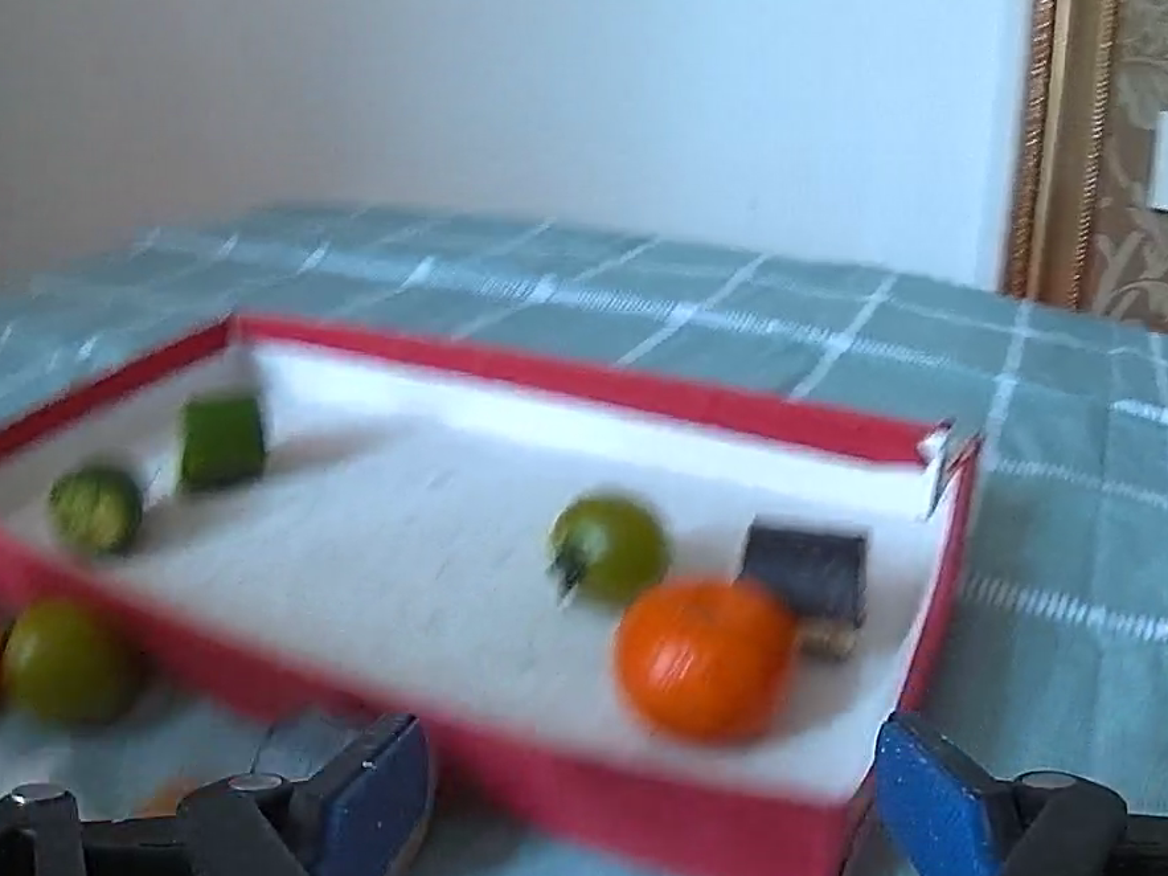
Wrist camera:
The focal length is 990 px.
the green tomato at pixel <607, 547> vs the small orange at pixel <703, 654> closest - the small orange
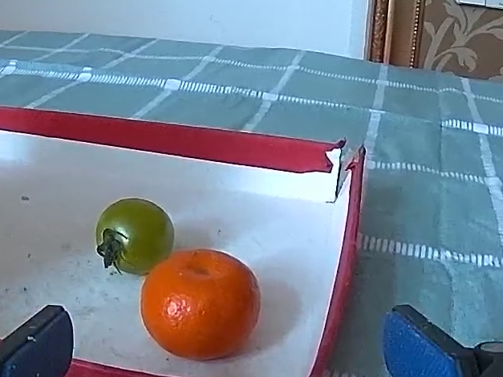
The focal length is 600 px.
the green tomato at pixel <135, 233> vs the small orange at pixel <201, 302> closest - the small orange
